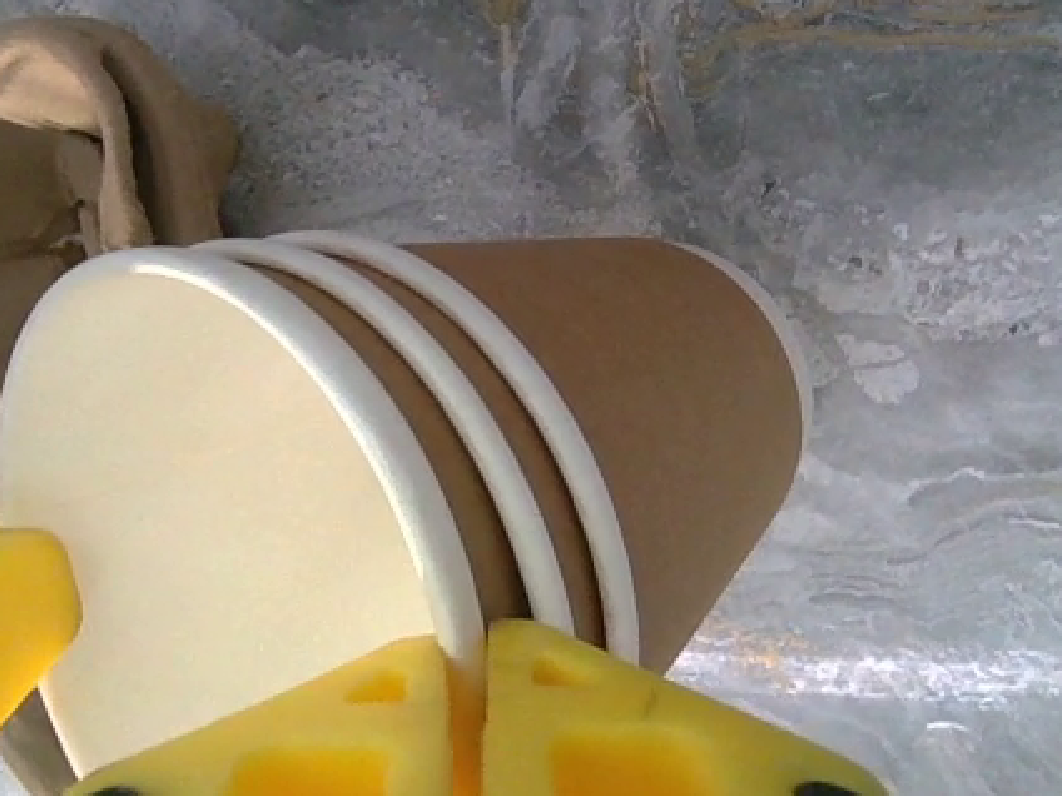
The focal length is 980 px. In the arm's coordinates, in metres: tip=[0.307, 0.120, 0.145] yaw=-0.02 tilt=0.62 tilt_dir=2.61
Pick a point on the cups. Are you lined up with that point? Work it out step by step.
Cups: pixel (407, 436)
Spot straight below the gripper: (790, 402)
Offset right in the image: about -0.002 m
Offset up in the image: about 0.025 m, ignoring height (the point only appears below the landing spot because of the viewpoint)
Image right, in the arm's axes = (cos(yaw), sin(yaw)) = (cos(-0.02), sin(-0.02)) = (1.000, -0.020)
Image up, in the arm's axes = (-sin(yaw), cos(yaw)) = (0.020, 1.000)
Move = offset right * image right + offset up * image up = -0.002 * (1.000, -0.020) + 0.025 * (0.020, 1.000) = (-0.002, 0.025) m
Goal = tip + move = (0.307, 0.120) + (-0.002, 0.025) = (0.305, 0.145) m
Length of the move = sqrt((-0.002)^2 + 0.025^2) = 0.025 m
Lined up (within 0.02 m)? 0.025 >= 0.02, so no
